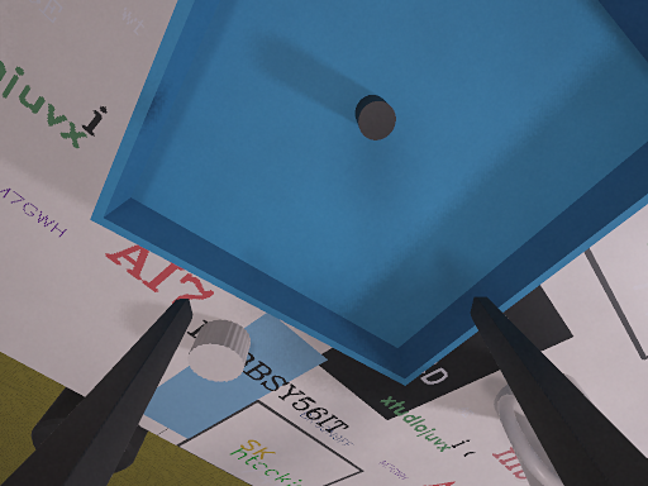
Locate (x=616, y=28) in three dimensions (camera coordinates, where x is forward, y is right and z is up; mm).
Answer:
(146, 130, 95)

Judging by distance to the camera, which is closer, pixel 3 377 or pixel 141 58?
pixel 141 58

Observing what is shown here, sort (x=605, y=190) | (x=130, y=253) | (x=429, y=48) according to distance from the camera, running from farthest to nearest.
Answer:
1. (x=130, y=253)
2. (x=605, y=190)
3. (x=429, y=48)

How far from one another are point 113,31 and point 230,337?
18.5 cm

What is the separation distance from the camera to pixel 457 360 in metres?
0.26

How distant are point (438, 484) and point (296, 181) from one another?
370 mm

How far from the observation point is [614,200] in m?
0.17

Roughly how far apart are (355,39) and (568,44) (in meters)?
0.10

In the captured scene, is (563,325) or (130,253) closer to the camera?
(130,253)

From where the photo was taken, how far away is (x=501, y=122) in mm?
167

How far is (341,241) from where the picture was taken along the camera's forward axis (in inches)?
8.01

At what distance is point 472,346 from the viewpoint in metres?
0.25

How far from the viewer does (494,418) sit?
0.30 meters

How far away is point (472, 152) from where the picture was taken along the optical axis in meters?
0.17

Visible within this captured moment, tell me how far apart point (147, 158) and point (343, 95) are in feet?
0.36

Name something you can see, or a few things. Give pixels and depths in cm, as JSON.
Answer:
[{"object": "cap", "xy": [375, 118], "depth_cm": 14.5}, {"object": "tray", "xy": [408, 206], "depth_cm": 19.1}]

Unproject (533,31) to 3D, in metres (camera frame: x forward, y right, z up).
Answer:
(0.147, 0.094, 0.095)

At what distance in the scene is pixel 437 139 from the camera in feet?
0.56
